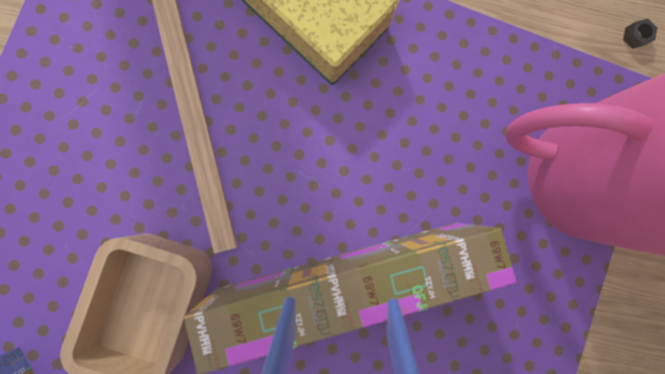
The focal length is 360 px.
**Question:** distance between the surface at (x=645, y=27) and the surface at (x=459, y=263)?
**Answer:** approx. 8.8 in

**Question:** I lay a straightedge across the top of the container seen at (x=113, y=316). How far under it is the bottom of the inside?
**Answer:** approx. 1.0 in

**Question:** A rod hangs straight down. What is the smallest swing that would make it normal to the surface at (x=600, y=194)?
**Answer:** approx. 88°

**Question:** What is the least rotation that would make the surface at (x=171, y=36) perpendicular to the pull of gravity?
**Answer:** approx. 0°

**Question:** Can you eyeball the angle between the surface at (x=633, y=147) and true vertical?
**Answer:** approx. 1°

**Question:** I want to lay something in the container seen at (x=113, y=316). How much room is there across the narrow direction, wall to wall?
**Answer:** approx. 1.7 in

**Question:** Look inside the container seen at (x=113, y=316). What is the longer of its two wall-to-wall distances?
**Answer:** approx. 2.6 in

